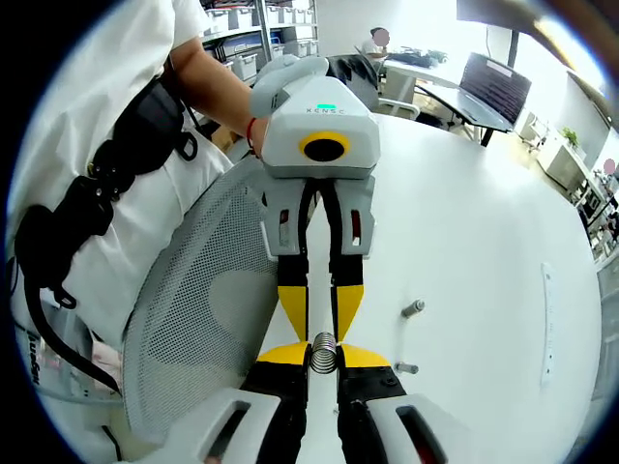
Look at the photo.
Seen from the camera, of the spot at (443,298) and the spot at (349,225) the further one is the spot at (443,298).
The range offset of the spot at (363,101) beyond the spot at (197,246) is 69.1 cm.
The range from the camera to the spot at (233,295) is 27.9 cm.
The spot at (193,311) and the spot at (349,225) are 22.8 cm apart.
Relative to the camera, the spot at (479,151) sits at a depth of 47.0 cm.
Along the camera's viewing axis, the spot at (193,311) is 22.8 cm out.
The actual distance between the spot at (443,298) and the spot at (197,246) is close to 36.9 cm.
